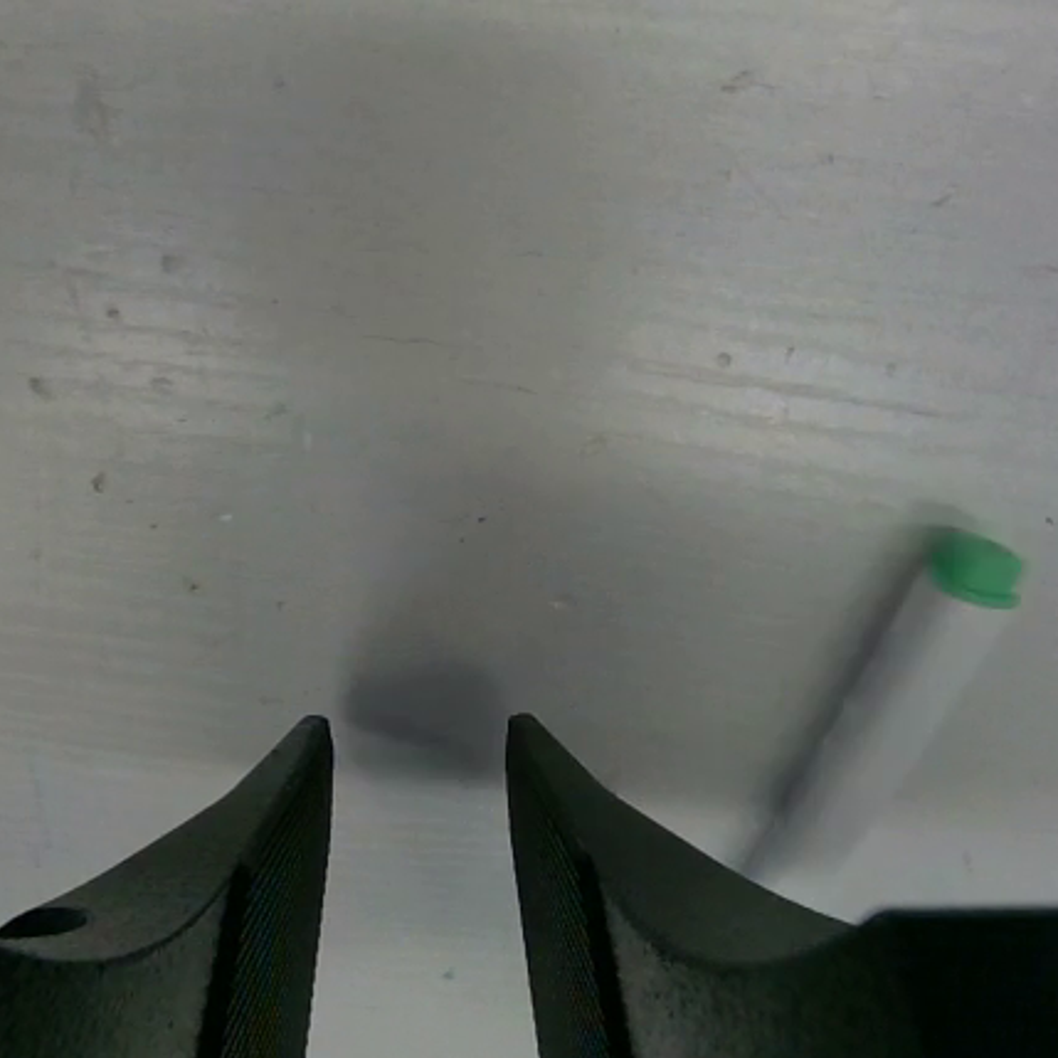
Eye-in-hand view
[INFO] real length of the green cap @ column 970, row 565 (inches): 0.5
[INFO] camera-to-green cap @ column 970, row 565 distance (inches): 5.6
